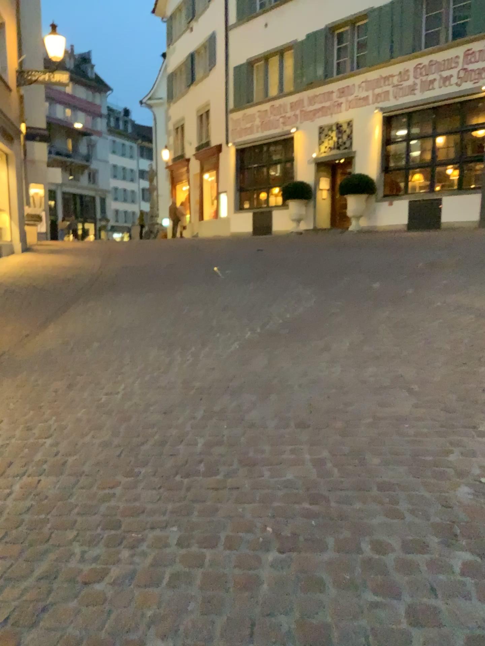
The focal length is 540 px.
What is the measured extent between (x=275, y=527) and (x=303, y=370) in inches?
77.4

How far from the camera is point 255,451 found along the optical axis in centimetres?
282

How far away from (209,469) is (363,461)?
2.49 ft

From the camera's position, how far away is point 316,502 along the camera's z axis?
231cm

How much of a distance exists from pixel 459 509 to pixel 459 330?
293 centimetres

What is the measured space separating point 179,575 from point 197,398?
176 cm

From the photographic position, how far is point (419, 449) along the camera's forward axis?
109 inches

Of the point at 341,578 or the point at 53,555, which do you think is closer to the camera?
the point at 341,578

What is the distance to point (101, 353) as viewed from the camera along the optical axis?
186 inches

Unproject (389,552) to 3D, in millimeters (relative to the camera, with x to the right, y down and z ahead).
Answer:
(532, 854, 1943)

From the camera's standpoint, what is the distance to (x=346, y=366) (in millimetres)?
4102

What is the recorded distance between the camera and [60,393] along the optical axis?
384cm

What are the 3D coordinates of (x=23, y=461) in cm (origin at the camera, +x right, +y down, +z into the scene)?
(-115, 77, 284)

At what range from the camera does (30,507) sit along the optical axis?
2391 mm

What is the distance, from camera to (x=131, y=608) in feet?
5.67

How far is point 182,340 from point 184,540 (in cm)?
298

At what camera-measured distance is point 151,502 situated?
7.81 ft

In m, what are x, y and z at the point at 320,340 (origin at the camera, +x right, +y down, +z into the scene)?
(0.70, 0.22, 4.78)

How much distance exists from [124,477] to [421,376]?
7.30 feet
